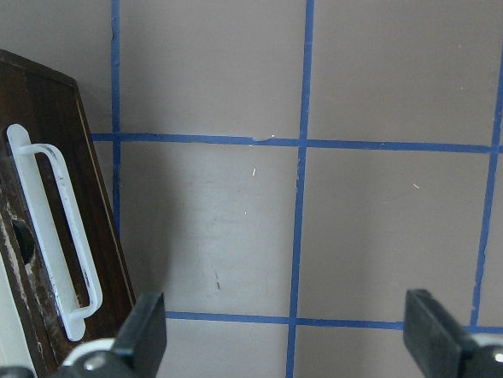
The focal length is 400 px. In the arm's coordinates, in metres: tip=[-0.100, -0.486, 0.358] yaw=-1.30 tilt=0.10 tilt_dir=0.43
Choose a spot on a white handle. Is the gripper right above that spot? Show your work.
White handle: at (23, 150)
Where the gripper would land: (275, 203)
Error right in the picture ≈ -0.221 m
Error up in the picture ≈ 0.068 m
Picture right, in the arm's axes = (cos(yaw), sin(yaw)) = (cos(-1.30), sin(-1.30)) = (0.267, -0.964)
Picture up, in the arm's axes = (-sin(yaw), cos(yaw)) = (0.964, 0.267)
Move = error right * picture right + error up * picture up = -0.221 * (0.267, -0.964) + 0.068 * (0.964, 0.267) = (0.007, 0.231) m
New position = tip + move = (-0.100, -0.486) + (0.007, 0.231) = (-0.093, -0.255) m
Length of the move = sqrt(0.007^2 + 0.231^2) = 0.231 m
Lined up (within 0.02 m)? 0.231 >= 0.02, so no
